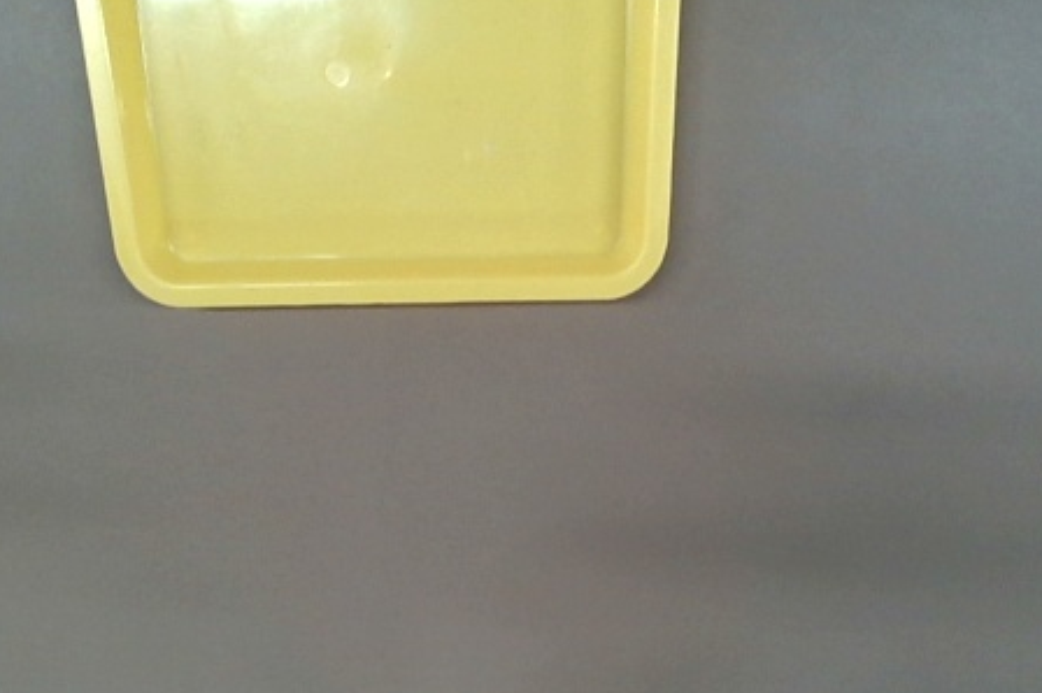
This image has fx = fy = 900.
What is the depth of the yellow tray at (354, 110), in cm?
52.1
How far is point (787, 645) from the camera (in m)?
0.667
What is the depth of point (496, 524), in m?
0.636
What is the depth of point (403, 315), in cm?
58.4
